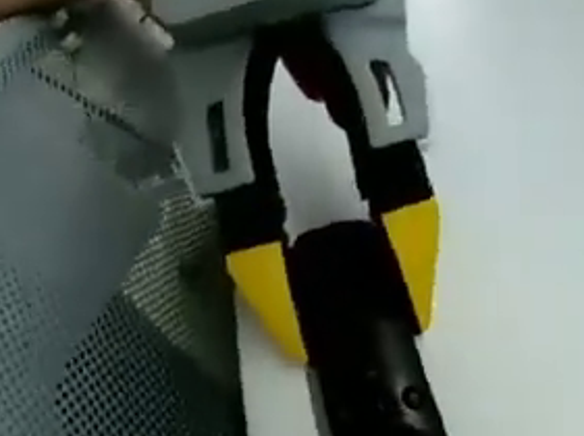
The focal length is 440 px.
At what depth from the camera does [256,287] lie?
151 millimetres

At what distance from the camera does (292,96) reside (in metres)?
0.30

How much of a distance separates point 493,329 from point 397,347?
0.04m

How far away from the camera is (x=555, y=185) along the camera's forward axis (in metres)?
0.20

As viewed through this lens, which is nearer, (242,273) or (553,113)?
(242,273)

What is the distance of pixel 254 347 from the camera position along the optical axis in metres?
0.17

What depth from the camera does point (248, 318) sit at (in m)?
0.18

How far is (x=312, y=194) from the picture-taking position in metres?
0.23

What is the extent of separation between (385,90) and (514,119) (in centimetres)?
12.9

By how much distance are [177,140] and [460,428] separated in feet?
0.48

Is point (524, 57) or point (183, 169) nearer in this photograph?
point (183, 169)

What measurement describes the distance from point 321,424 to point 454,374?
0.174 feet

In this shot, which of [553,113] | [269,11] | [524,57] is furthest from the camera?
[524,57]

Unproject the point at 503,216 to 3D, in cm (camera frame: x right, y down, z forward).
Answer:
(9.7, -0.4, 18.8)

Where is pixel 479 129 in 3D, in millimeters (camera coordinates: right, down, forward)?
(102, -55, 235)

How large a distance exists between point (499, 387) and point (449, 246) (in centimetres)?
6.9

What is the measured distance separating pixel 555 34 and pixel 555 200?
225 millimetres

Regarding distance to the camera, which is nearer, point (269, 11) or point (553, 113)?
point (269, 11)

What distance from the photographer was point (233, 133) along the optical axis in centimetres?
15.4

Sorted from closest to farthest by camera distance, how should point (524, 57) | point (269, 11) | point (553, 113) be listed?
point (269, 11)
point (553, 113)
point (524, 57)

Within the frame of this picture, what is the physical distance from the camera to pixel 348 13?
149 millimetres

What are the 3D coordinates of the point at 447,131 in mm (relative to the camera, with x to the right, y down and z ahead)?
(85, -52, 238)

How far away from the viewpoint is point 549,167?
8.05 inches
